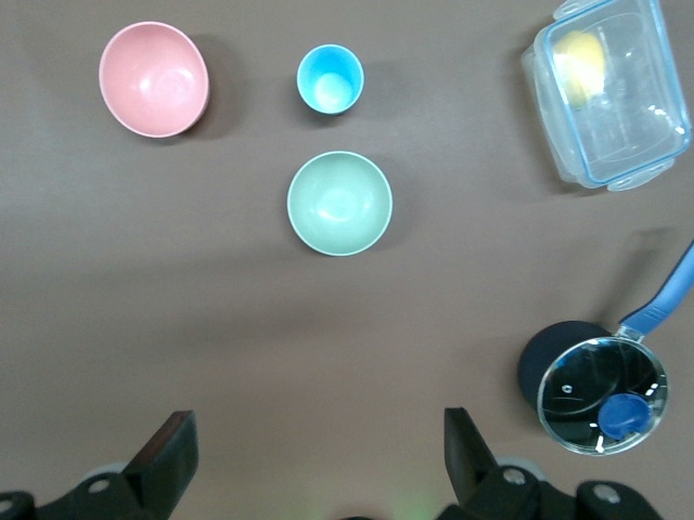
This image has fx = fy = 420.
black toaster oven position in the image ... can't see any black toaster oven
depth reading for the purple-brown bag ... not in the image
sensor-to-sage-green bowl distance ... 57.7cm
